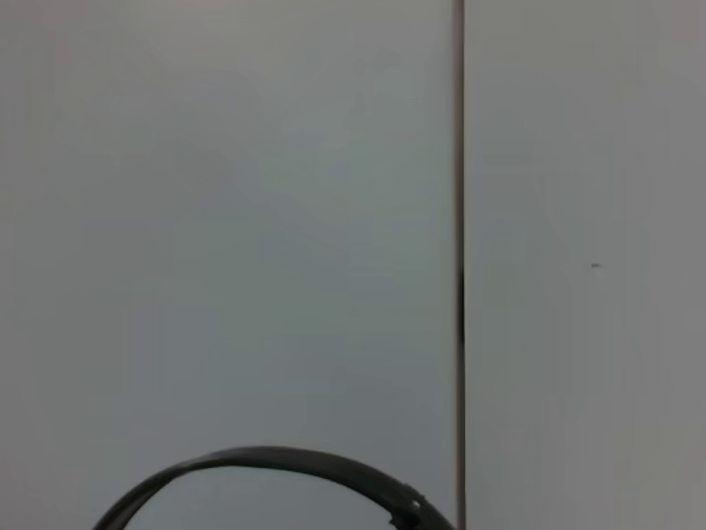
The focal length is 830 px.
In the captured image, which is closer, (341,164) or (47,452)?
(341,164)

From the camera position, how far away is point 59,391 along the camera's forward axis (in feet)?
1.917

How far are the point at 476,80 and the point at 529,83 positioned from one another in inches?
1.18

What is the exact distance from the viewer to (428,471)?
1.616 feet

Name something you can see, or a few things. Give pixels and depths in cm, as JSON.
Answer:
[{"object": "pale panelled wall", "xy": [183, 200], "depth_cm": 55.1}]

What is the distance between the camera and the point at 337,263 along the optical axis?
513 millimetres

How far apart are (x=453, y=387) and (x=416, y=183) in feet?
0.403

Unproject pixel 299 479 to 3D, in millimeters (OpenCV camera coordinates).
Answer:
(-34, 134, 519)

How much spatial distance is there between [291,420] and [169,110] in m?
0.218

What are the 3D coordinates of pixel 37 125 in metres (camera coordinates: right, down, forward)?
(-0.220, -0.097, 0.591)

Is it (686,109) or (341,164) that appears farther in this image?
(341,164)

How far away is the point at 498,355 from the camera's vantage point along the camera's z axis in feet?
1.570

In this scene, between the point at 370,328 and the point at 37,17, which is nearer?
the point at 370,328

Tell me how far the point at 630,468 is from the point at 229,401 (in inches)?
9.74

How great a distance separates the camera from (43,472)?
1.932ft

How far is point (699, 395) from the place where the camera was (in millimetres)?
444

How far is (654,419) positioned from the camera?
1.480 ft

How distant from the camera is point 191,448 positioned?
547 millimetres
